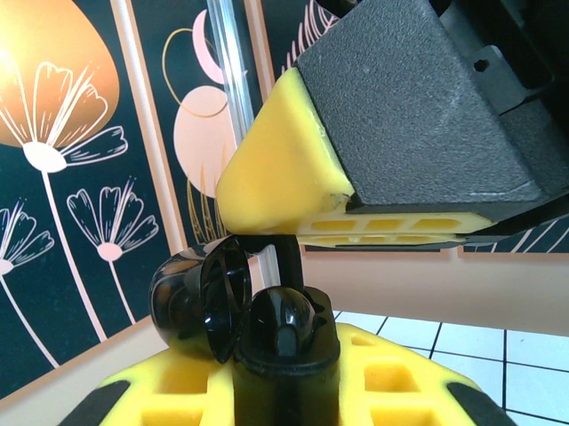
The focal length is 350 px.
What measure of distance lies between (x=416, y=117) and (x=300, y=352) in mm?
52

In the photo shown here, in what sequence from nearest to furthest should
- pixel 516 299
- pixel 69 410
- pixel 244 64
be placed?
pixel 69 410 → pixel 516 299 → pixel 244 64

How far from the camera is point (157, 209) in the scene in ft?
2.157

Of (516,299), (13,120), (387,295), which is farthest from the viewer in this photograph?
(387,295)

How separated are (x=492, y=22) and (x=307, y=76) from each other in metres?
0.050

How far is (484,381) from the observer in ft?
1.576

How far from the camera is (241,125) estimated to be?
2.749ft

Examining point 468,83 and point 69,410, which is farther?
point 69,410

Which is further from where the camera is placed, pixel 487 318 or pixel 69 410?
pixel 487 318

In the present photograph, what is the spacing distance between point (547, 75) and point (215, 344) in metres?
0.091

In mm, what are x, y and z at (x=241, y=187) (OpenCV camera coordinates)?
(-10, -7, 87)

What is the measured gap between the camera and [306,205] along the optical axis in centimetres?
7.3

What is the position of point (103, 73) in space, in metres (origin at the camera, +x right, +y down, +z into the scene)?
(-0.299, -0.237, 0.581)

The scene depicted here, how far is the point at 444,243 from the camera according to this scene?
0.348 ft

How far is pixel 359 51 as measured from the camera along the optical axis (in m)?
0.075

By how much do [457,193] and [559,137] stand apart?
0.027m

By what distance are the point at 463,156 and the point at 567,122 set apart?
2.6 cm

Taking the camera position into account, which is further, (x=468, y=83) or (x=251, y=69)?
(x=251, y=69)

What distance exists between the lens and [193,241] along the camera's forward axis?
0.724 metres

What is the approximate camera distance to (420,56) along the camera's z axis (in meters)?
0.072

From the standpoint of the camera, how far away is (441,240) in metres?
0.102

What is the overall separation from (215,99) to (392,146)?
0.791m

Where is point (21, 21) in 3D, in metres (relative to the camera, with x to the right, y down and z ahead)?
(-0.365, -0.271, 0.488)
